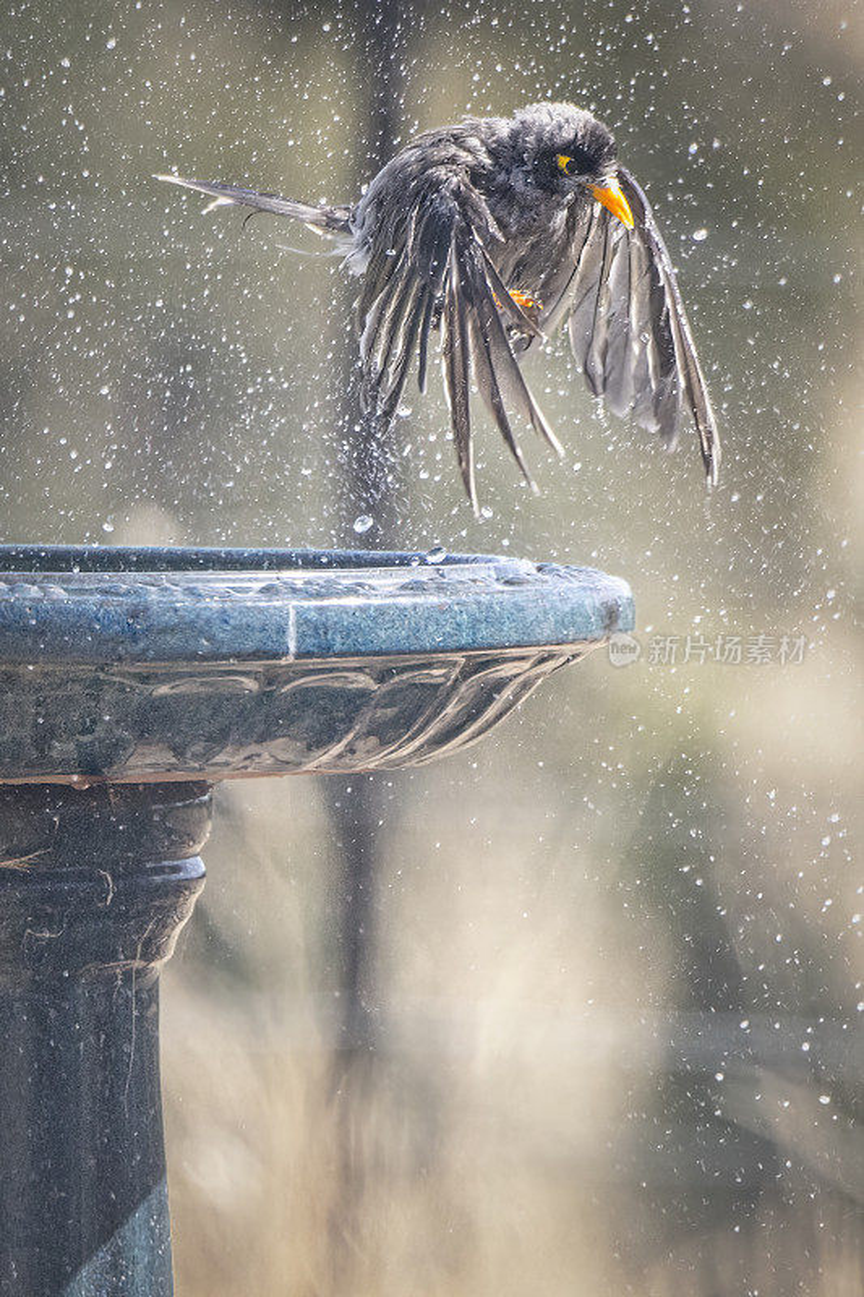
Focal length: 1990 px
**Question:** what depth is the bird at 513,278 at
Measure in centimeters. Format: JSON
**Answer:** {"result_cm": 76.8}

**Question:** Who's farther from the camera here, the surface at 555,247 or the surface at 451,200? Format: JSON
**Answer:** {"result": "surface at 555,247"}

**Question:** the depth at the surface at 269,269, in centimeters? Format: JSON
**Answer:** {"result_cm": 90.1}

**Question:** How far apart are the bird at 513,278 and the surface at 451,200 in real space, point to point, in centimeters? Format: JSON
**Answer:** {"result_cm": 12.8}

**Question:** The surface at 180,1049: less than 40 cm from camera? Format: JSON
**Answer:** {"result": false}

